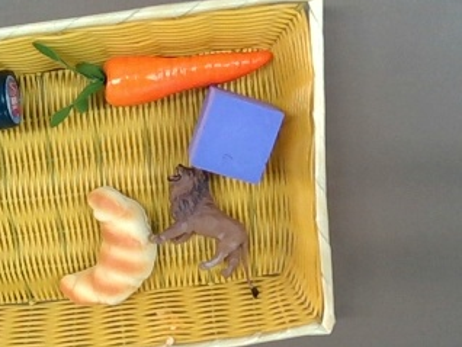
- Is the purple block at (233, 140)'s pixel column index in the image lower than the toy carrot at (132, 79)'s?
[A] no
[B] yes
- A
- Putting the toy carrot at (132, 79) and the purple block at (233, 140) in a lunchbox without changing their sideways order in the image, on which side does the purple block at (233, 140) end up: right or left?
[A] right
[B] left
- A
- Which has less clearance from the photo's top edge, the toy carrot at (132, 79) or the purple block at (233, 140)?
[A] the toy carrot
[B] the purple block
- A
